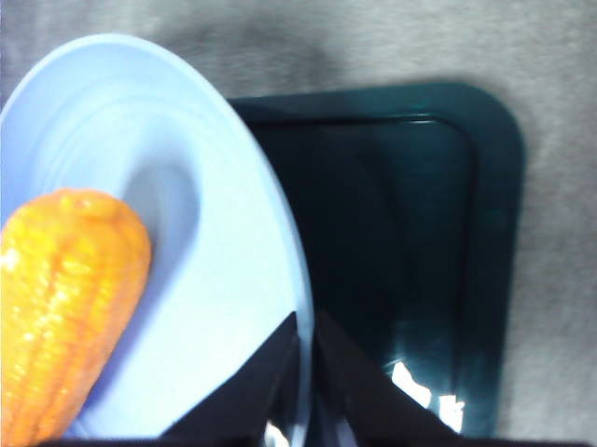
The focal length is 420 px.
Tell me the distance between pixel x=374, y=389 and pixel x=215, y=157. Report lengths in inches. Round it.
4
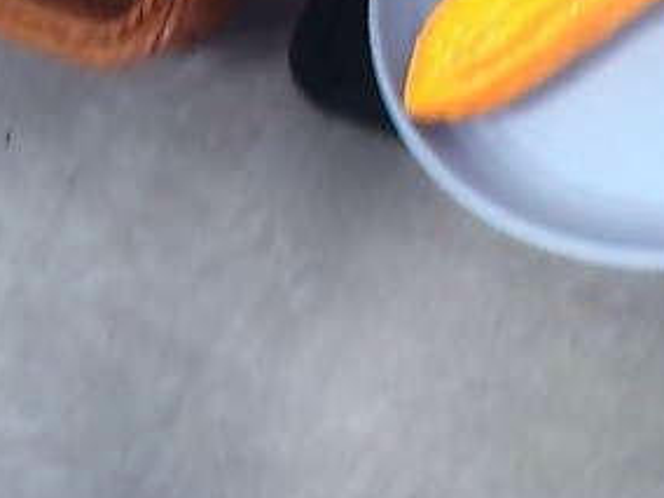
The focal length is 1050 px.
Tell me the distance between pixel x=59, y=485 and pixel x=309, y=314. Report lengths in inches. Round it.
5
